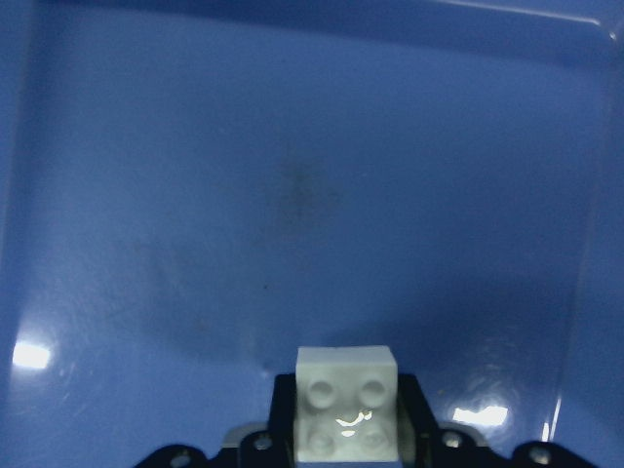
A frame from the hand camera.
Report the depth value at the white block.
0.143 meters
